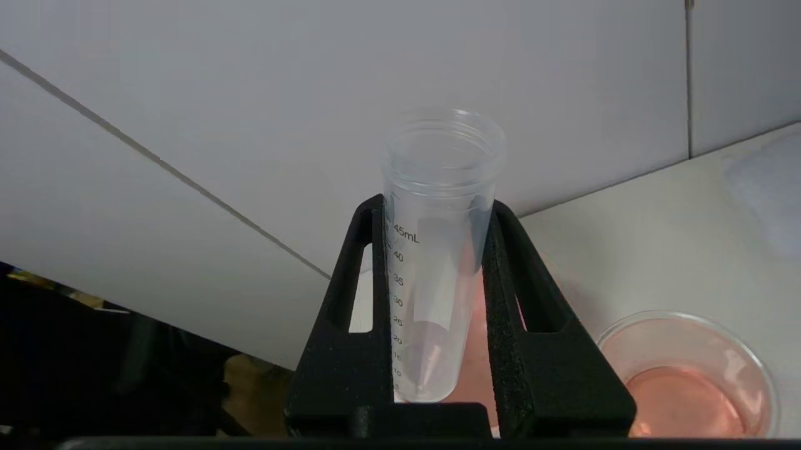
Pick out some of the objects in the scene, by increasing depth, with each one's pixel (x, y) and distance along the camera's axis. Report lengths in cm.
1. pink liquid: [670, 401]; 28.4 cm
2. clear cup: [686, 375]; 28.6 cm
3. white cloth: [766, 181]; 32.2 cm

